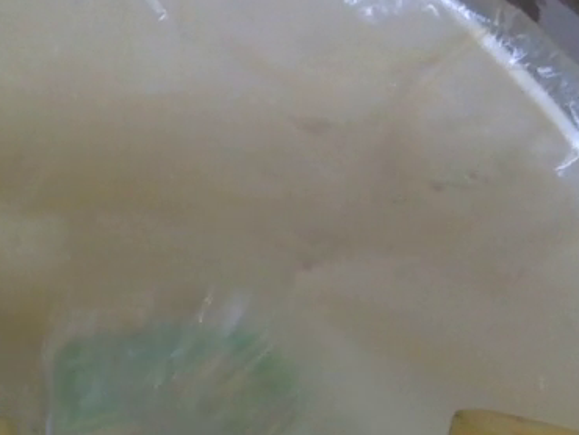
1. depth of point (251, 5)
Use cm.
8.3 centimetres
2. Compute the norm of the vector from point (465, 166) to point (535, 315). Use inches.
1.1 inches
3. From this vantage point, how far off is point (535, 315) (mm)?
102 millimetres
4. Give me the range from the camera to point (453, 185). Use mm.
95 millimetres
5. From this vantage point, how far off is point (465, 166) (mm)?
91 millimetres
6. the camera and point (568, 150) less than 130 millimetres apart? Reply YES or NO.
YES
